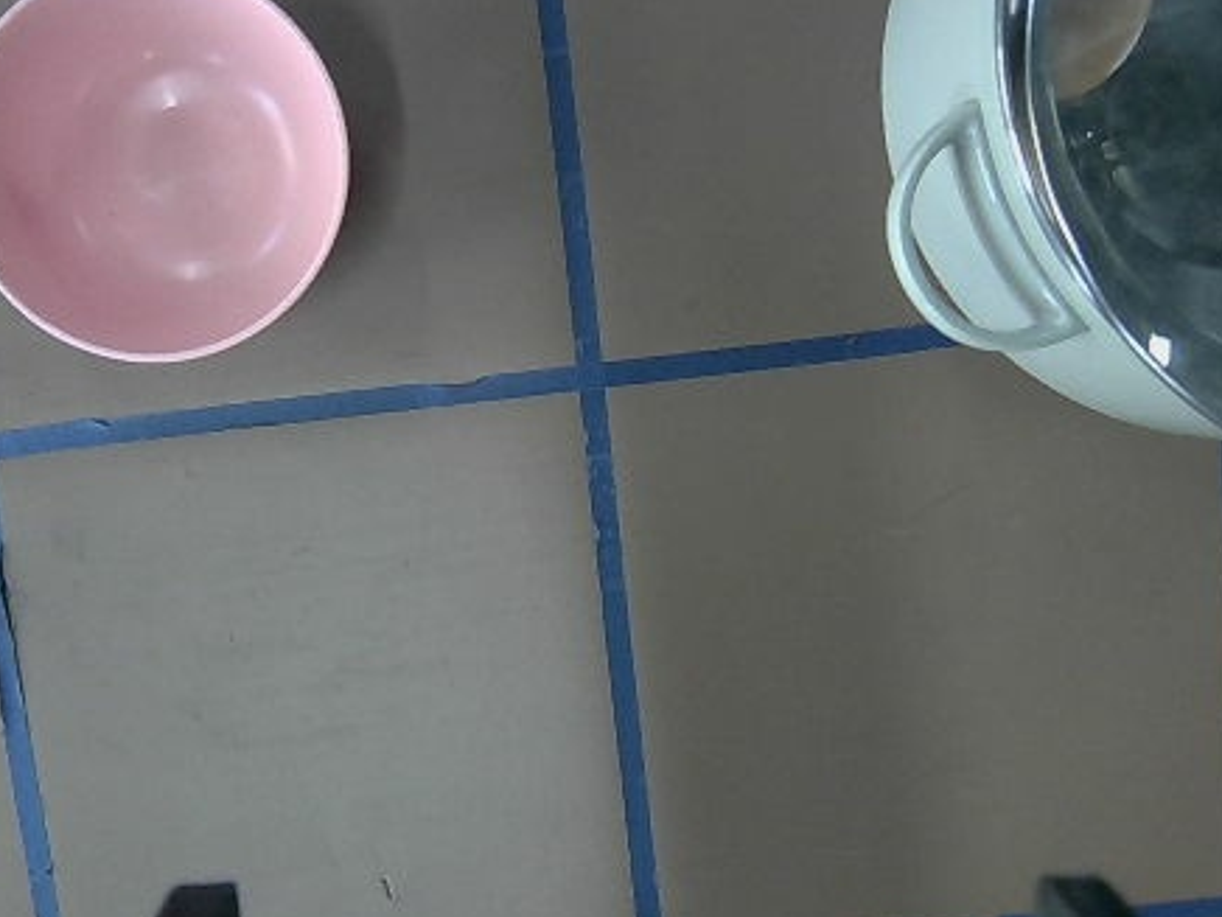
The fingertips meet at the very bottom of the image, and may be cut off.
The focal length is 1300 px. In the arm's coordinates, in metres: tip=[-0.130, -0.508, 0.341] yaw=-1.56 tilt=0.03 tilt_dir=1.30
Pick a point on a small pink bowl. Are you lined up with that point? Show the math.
Small pink bowl: at (149, 130)
Going straight down, the gripper lands at: (588, 508)
Gap right in the image ≈ -0.161 m
Gap up in the image ≈ 0.143 m
Image right, in the arm's axes = (cos(yaw), sin(yaw)) = (cos(-1.56), sin(-1.56)) = (0.011, -1.000)
Image up, in the arm's axes = (-sin(yaw), cos(yaw)) = (1.000, 0.011)
Move = gap right * image right + gap up * image up = -0.161 * (0.011, -1.000) + 0.143 * (1.000, 0.011) = (0.141, 0.163) m
Target = tip + move = (-0.130, -0.508) + (0.141, 0.163) = (0.011, -0.345) m
Length of the move = sqrt(0.141^2 + 0.163^2) = 0.216 m
Lined up (within 0.02 m)? 0.216 >= 0.02, so no
